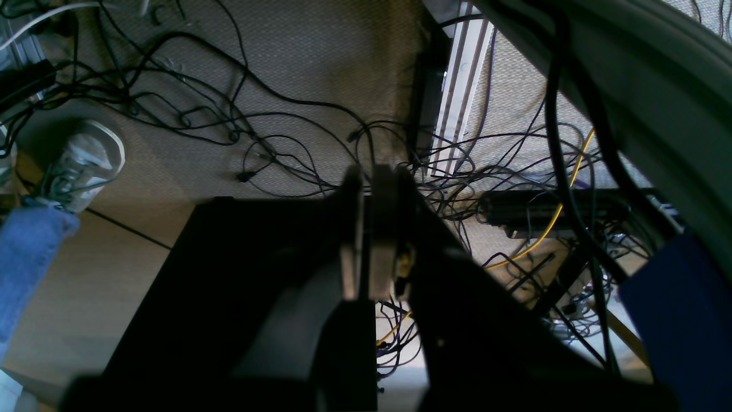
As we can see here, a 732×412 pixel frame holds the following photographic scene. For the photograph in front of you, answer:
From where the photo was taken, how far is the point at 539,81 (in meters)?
0.656

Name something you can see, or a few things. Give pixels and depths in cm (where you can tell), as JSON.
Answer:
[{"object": "blue trouser leg", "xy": [26, 257]}, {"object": "sneaker", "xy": [86, 163], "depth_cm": 71.6}]

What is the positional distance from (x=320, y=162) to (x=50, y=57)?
0.593 meters

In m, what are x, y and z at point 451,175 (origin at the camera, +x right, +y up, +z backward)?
(0.205, 0.088, -0.805)

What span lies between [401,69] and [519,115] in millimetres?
295

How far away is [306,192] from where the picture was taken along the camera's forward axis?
853mm

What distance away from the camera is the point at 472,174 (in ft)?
2.646

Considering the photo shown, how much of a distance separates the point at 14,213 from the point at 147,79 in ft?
1.320

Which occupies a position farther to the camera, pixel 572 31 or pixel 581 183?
pixel 581 183

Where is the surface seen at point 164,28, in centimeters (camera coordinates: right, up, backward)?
(-39.9, 34.7, -59.1)

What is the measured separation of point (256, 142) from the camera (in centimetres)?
75.1

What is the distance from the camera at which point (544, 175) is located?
818 mm

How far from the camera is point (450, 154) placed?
30.03 inches

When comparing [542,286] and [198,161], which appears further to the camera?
[542,286]

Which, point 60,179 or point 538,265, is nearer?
point 60,179

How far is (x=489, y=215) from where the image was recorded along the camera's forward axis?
0.847 metres

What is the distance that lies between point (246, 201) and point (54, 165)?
1.377 feet

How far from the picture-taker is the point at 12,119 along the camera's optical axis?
0.663 metres
